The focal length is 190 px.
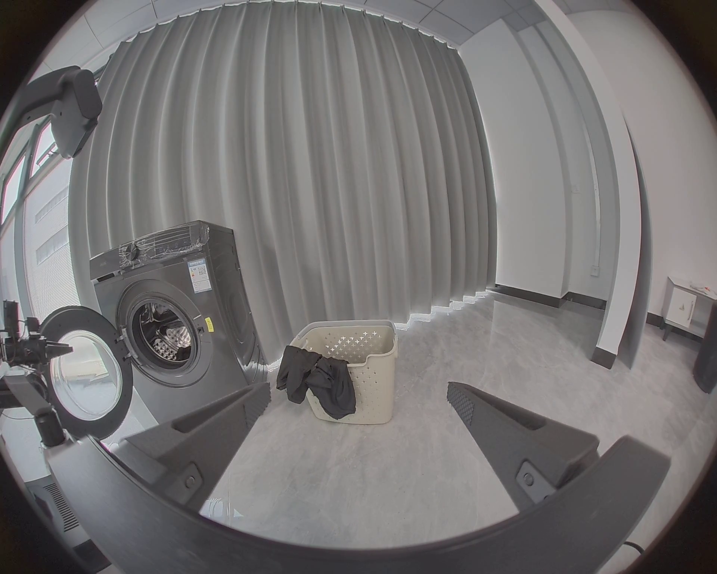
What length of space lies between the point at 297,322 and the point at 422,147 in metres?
1.51

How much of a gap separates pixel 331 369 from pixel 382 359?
6.20 inches

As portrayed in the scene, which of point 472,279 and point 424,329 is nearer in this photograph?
point 424,329

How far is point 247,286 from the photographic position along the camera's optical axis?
0.96 metres

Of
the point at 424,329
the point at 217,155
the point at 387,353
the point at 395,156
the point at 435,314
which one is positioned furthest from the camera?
the point at 435,314

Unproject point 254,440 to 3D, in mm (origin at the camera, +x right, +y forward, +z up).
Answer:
(-418, 588, -615)

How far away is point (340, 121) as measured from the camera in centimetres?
96.3

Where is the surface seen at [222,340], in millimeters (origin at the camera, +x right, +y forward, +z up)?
(-497, 600, -196)

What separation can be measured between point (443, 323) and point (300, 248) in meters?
1.15

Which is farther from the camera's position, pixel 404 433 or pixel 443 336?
pixel 443 336

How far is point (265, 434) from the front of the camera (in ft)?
2.03

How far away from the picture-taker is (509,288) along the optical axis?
1.72 m

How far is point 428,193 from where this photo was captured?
4.326 feet

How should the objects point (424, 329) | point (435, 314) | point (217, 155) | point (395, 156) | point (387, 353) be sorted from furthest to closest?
point (435, 314), point (424, 329), point (395, 156), point (217, 155), point (387, 353)

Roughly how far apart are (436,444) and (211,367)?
872mm

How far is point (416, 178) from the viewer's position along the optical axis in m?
1.25

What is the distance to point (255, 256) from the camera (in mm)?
1001

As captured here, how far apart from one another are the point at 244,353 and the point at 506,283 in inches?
90.51

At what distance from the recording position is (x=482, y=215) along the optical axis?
62.28 inches

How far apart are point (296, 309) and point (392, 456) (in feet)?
2.94

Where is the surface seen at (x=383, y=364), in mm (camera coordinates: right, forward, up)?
(75, 570, -238)

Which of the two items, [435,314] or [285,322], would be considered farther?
[435,314]

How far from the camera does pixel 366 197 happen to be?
1140mm
